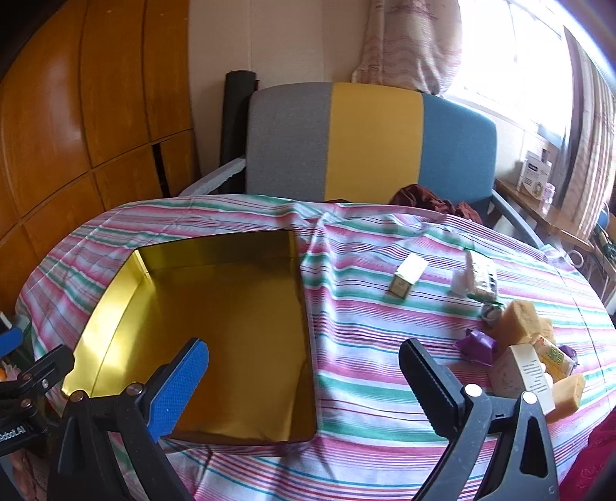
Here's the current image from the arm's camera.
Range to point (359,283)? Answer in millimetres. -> approximately 329 mm
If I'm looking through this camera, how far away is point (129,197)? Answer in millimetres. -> approximately 872 mm
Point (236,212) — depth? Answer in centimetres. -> approximately 51.2 cm
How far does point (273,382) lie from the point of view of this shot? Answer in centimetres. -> approximately 22.1 cm
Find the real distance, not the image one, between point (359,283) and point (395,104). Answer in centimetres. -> approximately 84.4 cm
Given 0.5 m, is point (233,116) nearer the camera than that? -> no
